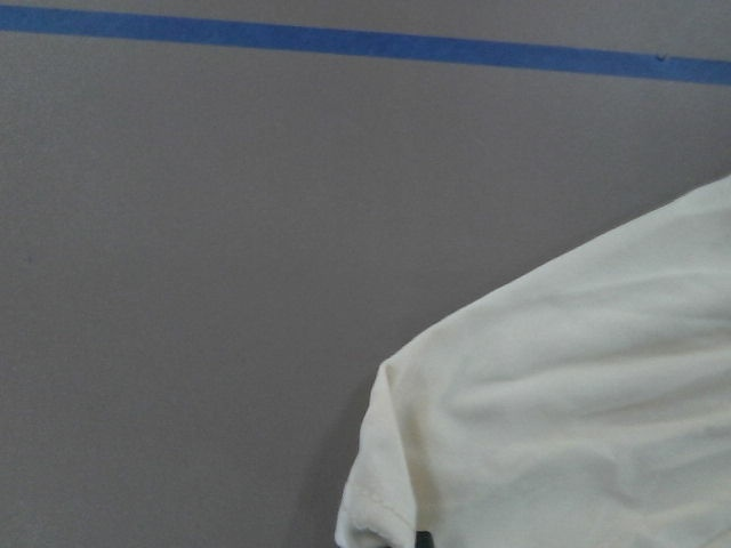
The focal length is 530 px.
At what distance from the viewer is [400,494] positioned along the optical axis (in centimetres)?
15.1

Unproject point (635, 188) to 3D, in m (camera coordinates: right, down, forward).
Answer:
(0.097, -0.032, 0.190)

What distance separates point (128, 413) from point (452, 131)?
0.145m

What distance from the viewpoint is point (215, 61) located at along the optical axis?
0.191 metres

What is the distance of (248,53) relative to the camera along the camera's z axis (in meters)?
0.192

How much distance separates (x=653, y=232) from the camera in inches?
7.19

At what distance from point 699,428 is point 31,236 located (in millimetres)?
227

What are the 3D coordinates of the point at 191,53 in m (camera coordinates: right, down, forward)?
(-0.063, -0.081, 0.191)

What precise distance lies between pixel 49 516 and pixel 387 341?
11.8 centimetres

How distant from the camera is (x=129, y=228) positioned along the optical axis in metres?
0.180

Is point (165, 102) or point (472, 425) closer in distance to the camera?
point (472, 425)

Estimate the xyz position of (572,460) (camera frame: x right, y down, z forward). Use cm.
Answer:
(6.4, 5.7, 16.5)

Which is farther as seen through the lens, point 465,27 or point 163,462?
point 465,27

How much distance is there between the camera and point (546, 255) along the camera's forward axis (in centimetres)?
18.5

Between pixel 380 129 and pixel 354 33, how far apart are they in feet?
0.126

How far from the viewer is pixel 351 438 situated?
17.1 cm

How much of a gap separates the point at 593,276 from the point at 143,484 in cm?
16.0

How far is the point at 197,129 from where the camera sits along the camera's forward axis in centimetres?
18.6

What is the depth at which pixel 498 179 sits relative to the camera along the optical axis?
0.618ft

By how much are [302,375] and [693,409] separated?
0.415ft
